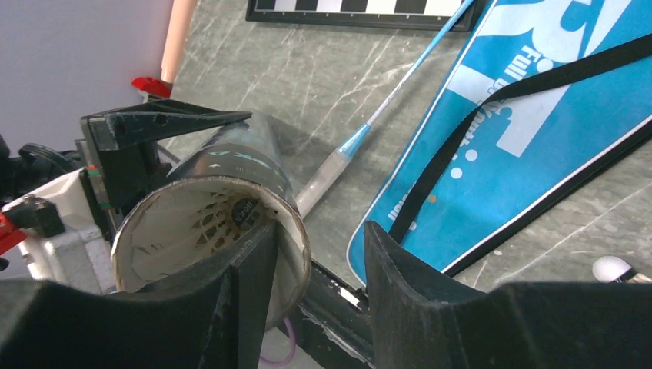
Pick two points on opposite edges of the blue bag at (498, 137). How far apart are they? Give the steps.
Physical span: about 16.1 cm
Opposite edges: (434, 99), (580, 185)
Span in pixels = sqrt((580 - 434)^2 + (185 - 99)^2) = 169 px
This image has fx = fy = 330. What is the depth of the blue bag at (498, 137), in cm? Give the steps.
Distance = focal length * physical span / span in pixels = 330 * 16.1 / 169 = 31.4 cm
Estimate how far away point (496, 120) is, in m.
0.337
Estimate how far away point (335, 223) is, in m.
0.447
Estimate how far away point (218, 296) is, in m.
0.075
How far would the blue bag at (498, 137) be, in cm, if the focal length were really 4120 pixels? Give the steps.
Distance = focal length * physical span / span in pixels = 4120 * 16.1 / 169 = 392.5 cm
